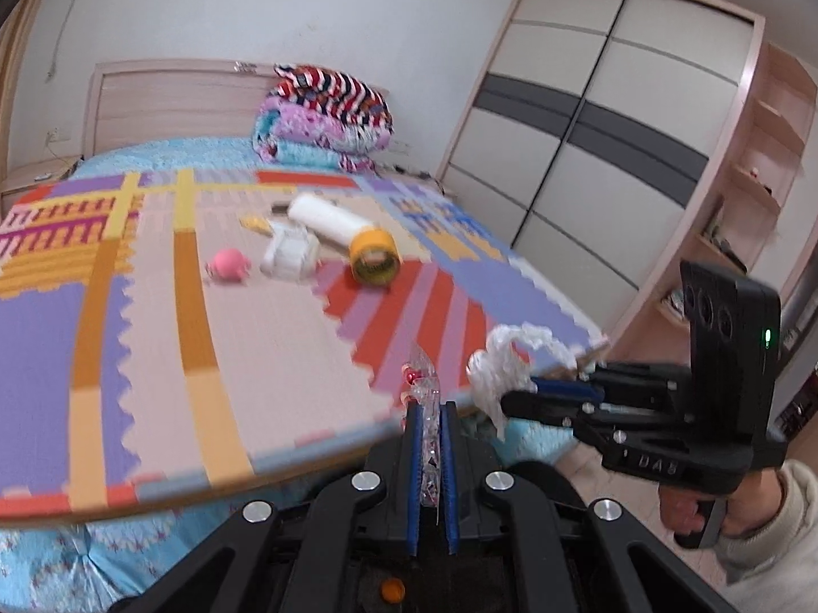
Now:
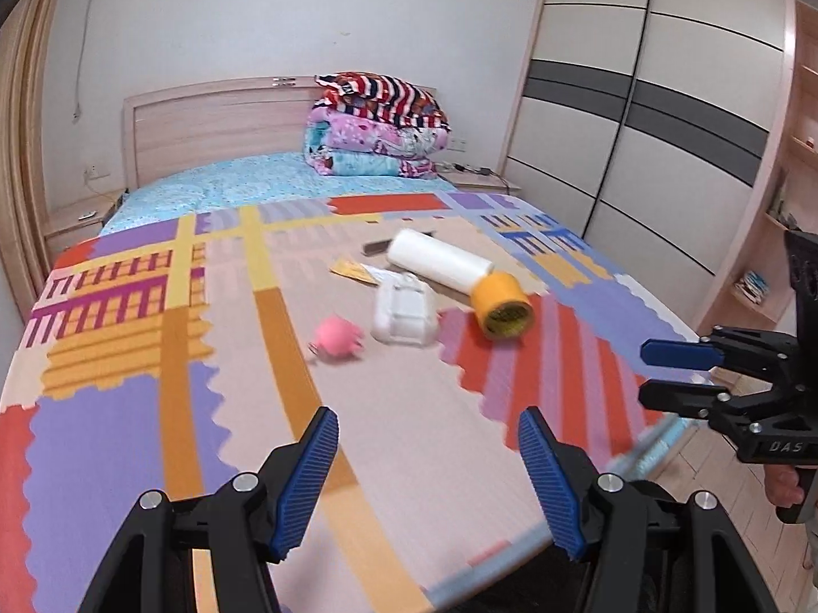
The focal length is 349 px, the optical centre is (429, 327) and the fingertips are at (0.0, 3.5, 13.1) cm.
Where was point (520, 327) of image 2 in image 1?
[388, 276]
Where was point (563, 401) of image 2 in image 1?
[418, 339]
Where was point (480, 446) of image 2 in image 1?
[328, 358]
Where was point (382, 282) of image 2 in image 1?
[277, 231]
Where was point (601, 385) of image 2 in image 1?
[462, 335]
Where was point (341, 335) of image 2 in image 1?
[232, 262]
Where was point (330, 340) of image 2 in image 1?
[222, 264]
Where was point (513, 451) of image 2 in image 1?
[357, 366]
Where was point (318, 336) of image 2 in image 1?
[214, 261]
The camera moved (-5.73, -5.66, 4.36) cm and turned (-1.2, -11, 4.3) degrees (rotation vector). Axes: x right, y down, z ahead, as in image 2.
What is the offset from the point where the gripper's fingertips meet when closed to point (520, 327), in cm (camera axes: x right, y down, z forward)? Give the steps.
Match in image 1: (388, 276)
Lens distortion: small
With the camera's turn undone = (388, 276) rotated by (1.2, 11, -4.3) degrees = (451, 269)
Parallax in x = 451 - 520 = -69 px
Pixels from centre = 451 - 429 = 22 px
Depth = (focal length * move right - pixels from centre * move ahead) / parallax = (349 * (-5.73) - 22 * 4.36) / (-69) = (-1999.77 - 95.92) / (-69) = -2095.69 / (-69) = 30.4 cm
Right of the camera: about 8.2 cm
Down from the camera: about 0.0 cm
Offset = (right, down, depth) - fingertips = (8.2, 0.0, 30.4) - (0.0, 3.5, 13.1) = (8.2, -3.5, 17.3) cm
Between the fingers? no
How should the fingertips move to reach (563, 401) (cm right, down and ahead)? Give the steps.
Match in image 1: (418, 339)
Lens distortion: too large to triangulate
Depth by eye: about 25.9 cm
Right of the camera: about 10.7 cm
Down from the camera: about 5.9 cm
Offset = (right, down, depth) - fingertips = (10.7, 5.9, 25.9) - (0.0, 3.5, 13.1) = (10.7, 2.4, 12.8) cm
Between the fingers? no
